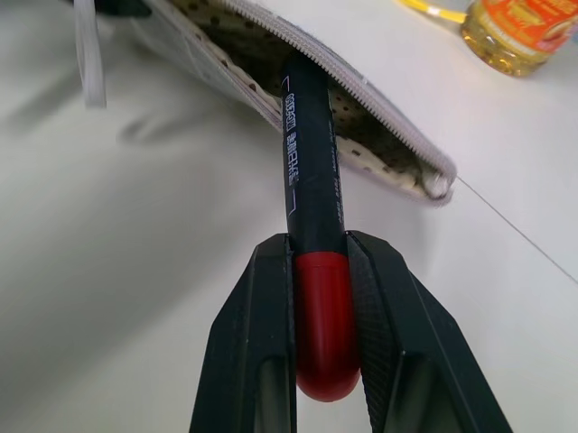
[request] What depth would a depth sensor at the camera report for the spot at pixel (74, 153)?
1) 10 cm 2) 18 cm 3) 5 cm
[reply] 2) 18 cm
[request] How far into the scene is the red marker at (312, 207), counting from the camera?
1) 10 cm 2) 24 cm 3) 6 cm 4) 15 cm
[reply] 1) 10 cm
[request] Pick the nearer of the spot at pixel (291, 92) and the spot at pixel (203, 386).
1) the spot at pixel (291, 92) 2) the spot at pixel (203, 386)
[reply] 2) the spot at pixel (203, 386)
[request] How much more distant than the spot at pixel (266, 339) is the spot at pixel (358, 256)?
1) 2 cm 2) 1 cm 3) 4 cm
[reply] 1) 2 cm
